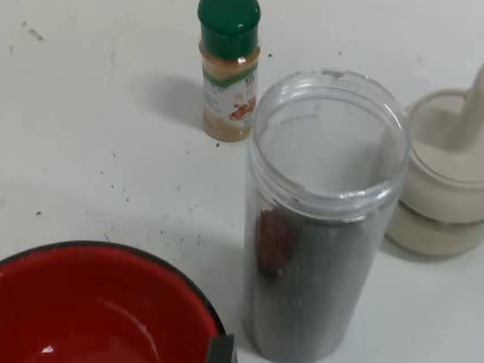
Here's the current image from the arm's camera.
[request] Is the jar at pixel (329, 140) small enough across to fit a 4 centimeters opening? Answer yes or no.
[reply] no
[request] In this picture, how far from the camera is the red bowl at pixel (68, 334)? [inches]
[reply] Roughly 15.1 inches from the viewpoint.
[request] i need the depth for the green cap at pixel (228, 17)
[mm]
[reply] It's roughly 389 millimeters from the lens.
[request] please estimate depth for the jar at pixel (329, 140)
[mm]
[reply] About 277 millimeters from the camera.
